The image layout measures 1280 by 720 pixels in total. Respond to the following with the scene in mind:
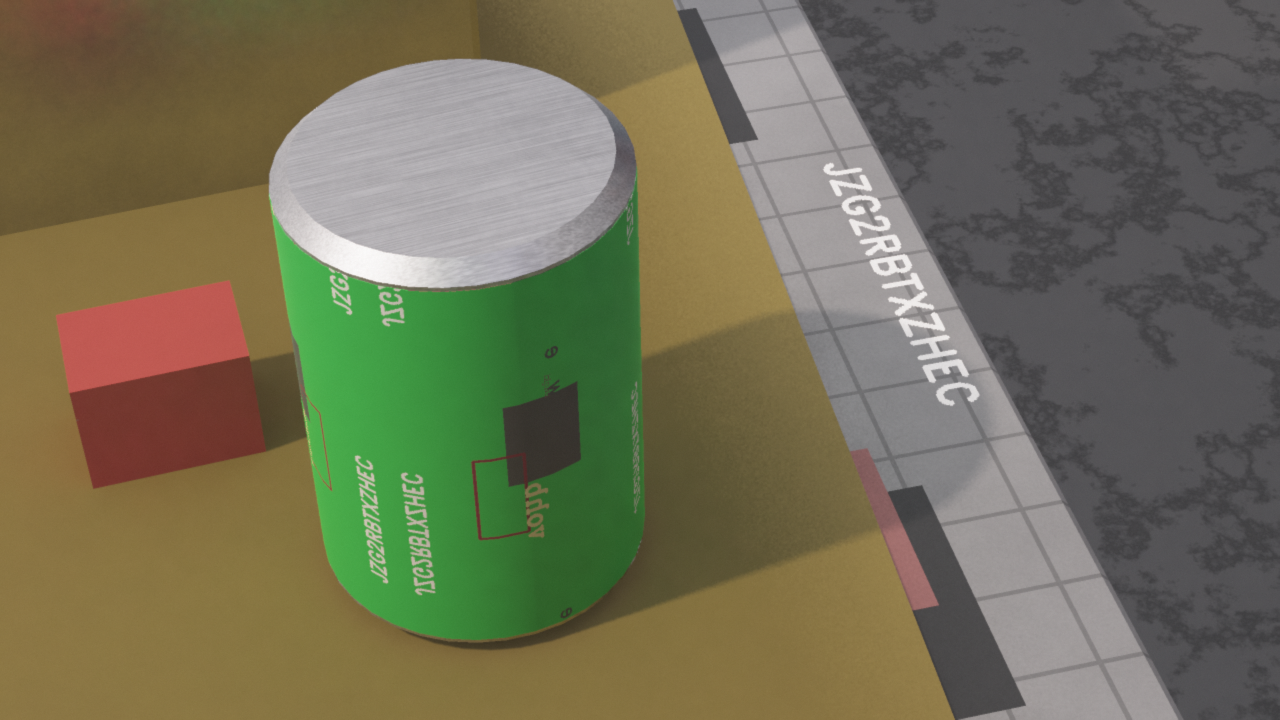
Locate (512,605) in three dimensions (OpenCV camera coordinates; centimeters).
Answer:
(-2.8, 5.3, 49.8)

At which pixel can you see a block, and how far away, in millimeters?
(161, 383), 533 millimeters

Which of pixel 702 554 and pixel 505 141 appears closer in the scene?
pixel 505 141

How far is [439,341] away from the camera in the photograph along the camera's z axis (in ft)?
1.460

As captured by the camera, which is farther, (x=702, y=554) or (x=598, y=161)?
(x=702, y=554)

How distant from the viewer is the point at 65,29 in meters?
0.585

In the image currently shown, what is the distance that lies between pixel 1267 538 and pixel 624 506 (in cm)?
95.1

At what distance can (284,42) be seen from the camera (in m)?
0.607

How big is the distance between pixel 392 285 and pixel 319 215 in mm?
23

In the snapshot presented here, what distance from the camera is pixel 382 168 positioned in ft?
1.501

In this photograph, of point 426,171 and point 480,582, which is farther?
point 480,582

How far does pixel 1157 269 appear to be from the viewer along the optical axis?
1560 millimetres

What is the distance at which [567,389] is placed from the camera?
46.4cm

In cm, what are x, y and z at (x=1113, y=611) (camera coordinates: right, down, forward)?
(10.6, 5.6, 51.4)

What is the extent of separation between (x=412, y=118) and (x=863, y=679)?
155 millimetres

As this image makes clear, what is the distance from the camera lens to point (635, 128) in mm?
651

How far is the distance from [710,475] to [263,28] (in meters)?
0.171

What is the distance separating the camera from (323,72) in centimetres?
61.7
